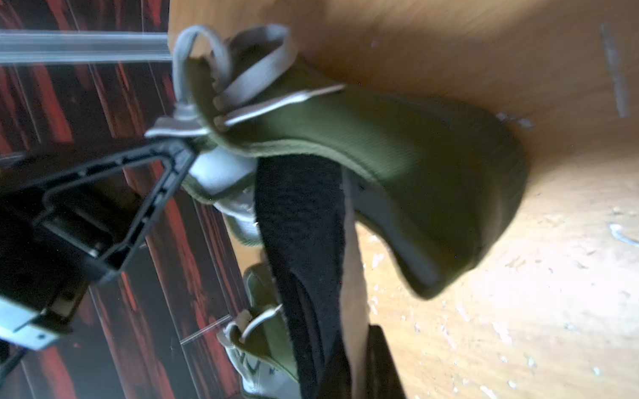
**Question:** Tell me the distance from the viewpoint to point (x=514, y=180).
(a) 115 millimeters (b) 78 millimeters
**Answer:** (a)

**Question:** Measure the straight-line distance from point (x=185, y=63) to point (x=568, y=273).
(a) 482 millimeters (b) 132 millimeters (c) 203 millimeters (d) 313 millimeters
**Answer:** (c)

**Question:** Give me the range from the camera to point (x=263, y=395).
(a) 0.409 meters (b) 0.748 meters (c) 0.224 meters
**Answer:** (a)

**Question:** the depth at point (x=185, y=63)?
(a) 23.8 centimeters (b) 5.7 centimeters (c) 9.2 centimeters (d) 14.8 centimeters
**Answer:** (d)

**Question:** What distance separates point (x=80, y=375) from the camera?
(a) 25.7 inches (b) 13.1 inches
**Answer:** (a)

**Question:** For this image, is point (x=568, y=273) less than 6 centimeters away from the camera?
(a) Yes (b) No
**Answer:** (b)

